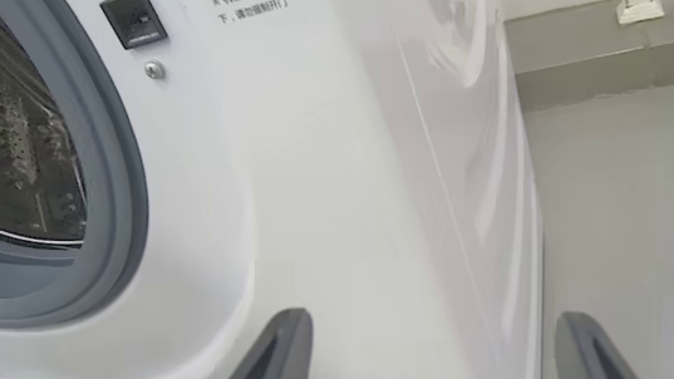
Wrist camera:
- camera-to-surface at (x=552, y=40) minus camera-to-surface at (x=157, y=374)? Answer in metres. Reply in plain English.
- 0.431 meters, approximately.
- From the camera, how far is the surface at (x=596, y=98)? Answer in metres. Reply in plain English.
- Its depth is about 0.813 meters.
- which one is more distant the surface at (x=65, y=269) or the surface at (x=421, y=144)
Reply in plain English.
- The surface at (x=65, y=269) is the more distant one.
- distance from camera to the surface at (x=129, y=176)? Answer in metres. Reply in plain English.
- 0.325 meters, roughly.
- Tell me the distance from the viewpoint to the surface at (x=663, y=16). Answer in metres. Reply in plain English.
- That's 0.803 meters.
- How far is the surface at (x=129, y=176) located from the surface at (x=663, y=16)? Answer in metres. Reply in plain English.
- I'd say 0.759 meters.
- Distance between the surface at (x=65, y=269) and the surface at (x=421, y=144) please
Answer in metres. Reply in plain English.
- Around 0.238 meters.
